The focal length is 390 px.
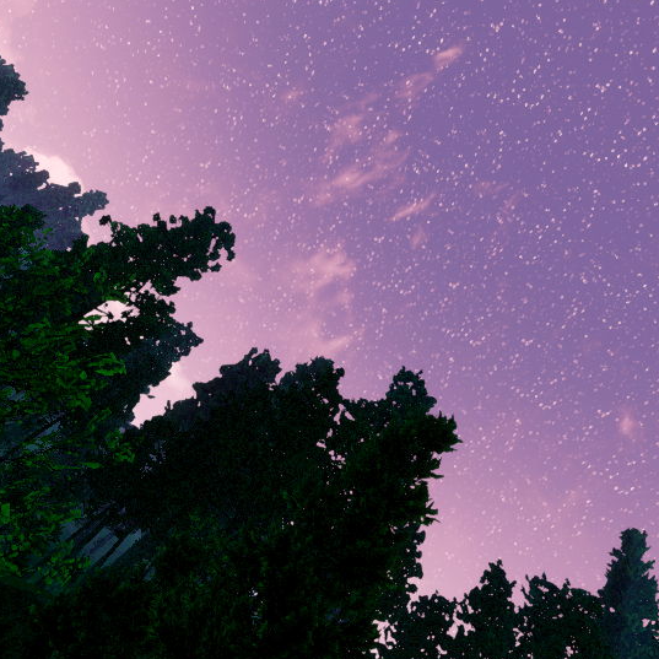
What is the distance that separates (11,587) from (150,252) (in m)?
53.3

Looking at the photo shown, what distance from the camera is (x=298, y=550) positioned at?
12890mm

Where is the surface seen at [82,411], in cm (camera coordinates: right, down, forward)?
(-3672, 1250, 5979)

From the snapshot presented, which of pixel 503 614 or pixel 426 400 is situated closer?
pixel 503 614

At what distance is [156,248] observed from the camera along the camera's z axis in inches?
2765

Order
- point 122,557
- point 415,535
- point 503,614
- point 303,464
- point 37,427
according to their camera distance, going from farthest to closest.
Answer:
point 37,427 > point 122,557 > point 415,535 > point 503,614 > point 303,464

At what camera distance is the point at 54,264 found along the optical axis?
60.2 meters

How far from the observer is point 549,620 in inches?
2184

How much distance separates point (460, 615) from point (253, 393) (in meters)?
44.0

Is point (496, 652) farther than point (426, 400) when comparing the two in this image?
No

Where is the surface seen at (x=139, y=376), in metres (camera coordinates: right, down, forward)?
(-30.27, 7.68, 63.91)

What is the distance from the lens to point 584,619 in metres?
51.8

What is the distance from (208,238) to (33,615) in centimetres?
5970

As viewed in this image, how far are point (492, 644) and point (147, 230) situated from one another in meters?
82.0

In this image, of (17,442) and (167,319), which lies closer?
(167,319)

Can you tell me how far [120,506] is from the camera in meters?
47.6

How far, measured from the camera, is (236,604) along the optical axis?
1212cm

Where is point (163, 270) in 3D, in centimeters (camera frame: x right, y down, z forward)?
(-2616, -912, 6430)

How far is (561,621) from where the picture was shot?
53.5 metres

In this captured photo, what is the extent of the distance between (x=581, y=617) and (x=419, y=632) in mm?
23295

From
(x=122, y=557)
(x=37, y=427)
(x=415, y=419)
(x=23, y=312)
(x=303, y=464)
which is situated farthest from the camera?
(x=37, y=427)

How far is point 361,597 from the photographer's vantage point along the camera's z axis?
14130 millimetres

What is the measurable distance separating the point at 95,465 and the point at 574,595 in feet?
234
